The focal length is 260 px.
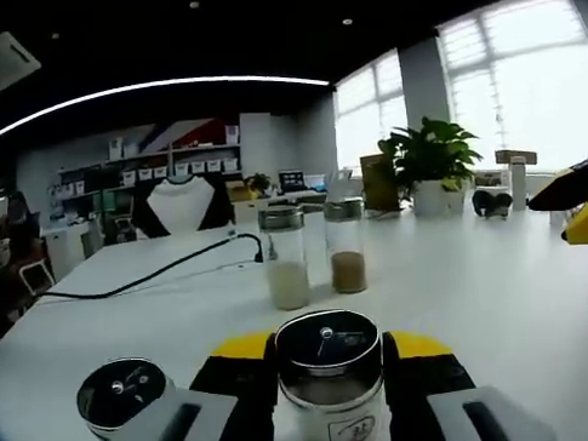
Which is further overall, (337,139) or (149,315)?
(337,139)

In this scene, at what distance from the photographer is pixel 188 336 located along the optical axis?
247mm

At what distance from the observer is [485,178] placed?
146.9cm

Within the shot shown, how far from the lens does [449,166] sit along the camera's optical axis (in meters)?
0.757

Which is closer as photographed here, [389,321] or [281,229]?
[389,321]

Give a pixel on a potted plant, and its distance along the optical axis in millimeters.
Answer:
(429, 165), 784 millimeters

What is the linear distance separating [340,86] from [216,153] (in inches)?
104.53

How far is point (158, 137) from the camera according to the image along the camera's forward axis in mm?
4481

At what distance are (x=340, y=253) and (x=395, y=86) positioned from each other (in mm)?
3296

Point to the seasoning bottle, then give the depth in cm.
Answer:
(326, 399), 8.0 cm

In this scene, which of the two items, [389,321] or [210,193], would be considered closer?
[389,321]

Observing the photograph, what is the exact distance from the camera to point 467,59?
69.21 inches

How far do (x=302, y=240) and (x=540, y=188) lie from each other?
7.423ft

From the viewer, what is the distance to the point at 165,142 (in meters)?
4.529

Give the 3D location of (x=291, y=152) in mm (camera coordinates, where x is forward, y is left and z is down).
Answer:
(5373, 75, -1470)

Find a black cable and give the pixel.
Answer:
(144, 279)

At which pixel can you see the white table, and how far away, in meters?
(519, 321), 0.165 meters

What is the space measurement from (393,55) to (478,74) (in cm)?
135.4

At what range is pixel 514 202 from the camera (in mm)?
728

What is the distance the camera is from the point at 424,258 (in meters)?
0.409

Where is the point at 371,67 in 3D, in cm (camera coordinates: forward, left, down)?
(316.2, -106.6, -228.6)
